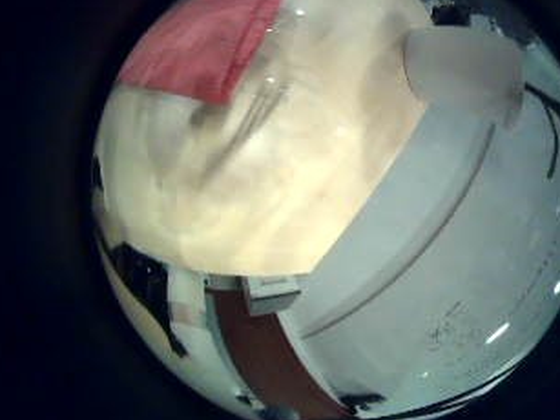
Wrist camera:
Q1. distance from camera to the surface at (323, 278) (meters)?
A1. 0.95m.

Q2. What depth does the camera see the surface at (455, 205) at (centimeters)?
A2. About 26cm from the camera.

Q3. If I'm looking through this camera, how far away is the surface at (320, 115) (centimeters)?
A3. I'd estimate 15cm.

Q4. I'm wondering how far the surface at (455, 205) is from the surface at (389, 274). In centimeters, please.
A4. They're about 49cm apart.

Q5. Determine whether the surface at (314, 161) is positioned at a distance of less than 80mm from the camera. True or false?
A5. false

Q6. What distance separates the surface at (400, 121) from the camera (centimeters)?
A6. About 15cm.

